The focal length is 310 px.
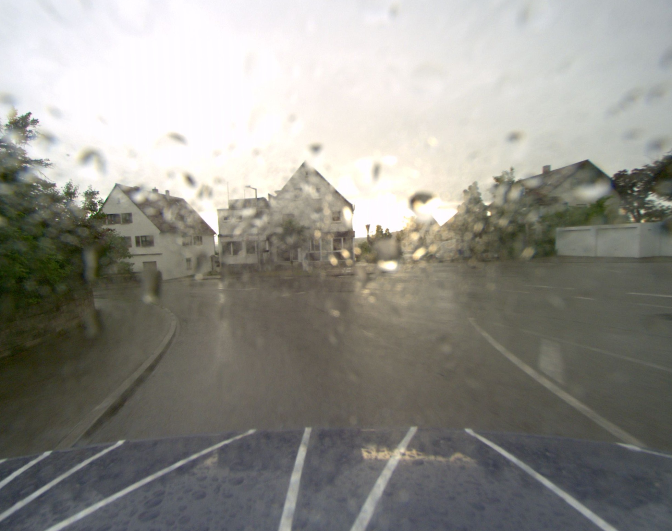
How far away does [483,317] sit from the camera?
305 inches

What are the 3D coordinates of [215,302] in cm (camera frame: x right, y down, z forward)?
(-578, 176, 1421)

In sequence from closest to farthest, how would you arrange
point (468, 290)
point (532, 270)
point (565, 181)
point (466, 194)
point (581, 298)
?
1. point (581, 298)
2. point (468, 290)
3. point (532, 270)
4. point (466, 194)
5. point (565, 181)

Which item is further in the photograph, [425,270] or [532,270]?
[425,270]

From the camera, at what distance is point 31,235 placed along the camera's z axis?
686 cm

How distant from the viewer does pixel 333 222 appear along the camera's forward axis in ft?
112

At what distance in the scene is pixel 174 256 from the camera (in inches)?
1464

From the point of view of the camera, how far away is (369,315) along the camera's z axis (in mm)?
8752

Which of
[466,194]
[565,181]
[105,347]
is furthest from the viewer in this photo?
[565,181]

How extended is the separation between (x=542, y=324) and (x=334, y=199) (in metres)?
28.6

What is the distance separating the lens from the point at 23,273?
6.42 metres

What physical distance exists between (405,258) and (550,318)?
27014 millimetres

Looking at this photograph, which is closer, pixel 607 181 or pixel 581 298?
pixel 581 298

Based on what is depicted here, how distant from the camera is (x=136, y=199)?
1394 inches

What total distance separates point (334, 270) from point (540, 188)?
2938cm

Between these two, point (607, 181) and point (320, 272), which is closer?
point (320, 272)

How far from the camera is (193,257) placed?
4135 centimetres

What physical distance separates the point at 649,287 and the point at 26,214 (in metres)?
18.3

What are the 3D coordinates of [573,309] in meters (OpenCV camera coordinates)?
(5.72, 1.07, 8.15)

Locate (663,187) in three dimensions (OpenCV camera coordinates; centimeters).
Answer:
(3204, -765, 3411)

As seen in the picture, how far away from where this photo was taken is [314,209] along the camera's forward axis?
3405 centimetres

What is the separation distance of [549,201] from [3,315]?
1774 inches

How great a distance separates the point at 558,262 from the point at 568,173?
60.7 ft
